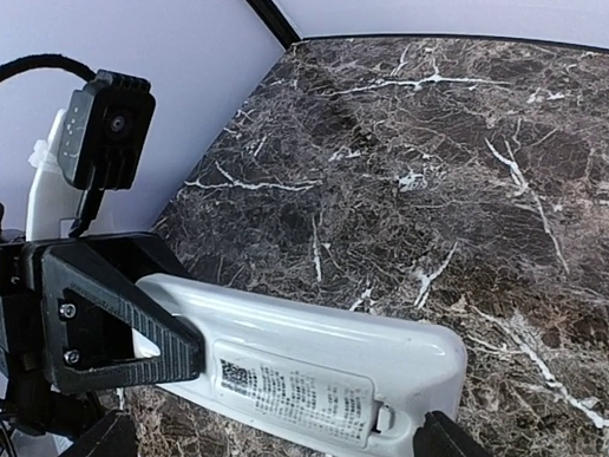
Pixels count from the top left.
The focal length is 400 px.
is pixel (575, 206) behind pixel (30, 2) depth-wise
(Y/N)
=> N.
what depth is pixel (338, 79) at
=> Around 0.587 metres.
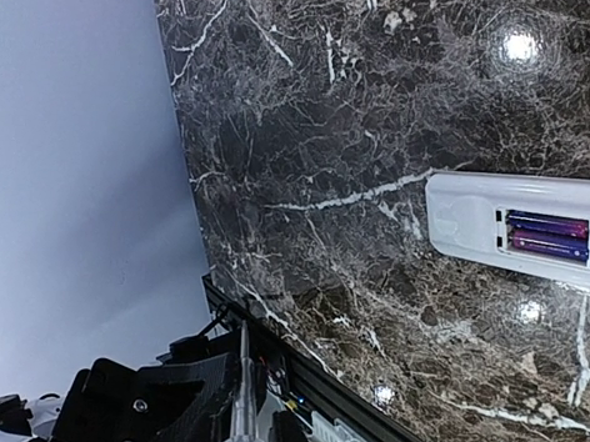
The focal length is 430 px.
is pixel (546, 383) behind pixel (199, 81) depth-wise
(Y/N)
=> N.
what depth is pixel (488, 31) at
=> Around 0.192 metres.
